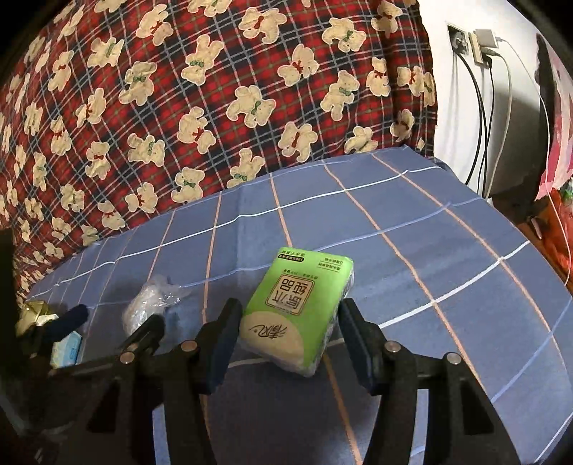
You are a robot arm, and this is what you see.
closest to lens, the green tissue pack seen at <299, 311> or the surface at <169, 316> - the green tissue pack seen at <299, 311>
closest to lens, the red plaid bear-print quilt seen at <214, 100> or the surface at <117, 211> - the red plaid bear-print quilt seen at <214, 100>
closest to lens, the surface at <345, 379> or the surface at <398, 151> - the surface at <345, 379>
